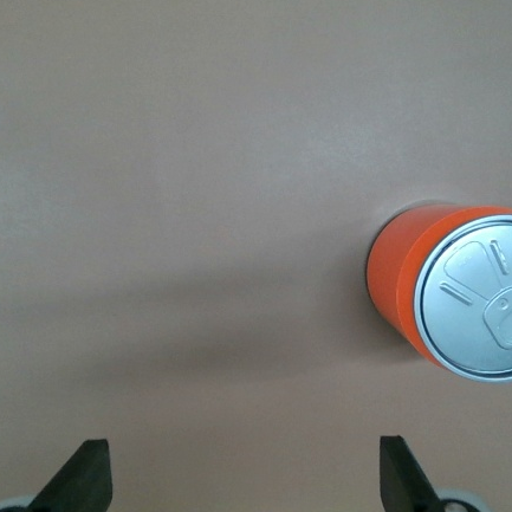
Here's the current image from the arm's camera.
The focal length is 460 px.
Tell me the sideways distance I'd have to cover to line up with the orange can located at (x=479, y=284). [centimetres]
20.7cm to the right.
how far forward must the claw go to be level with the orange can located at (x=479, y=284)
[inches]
10.8in.
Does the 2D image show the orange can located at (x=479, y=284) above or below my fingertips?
Above.
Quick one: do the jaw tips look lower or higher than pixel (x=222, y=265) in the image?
Lower.
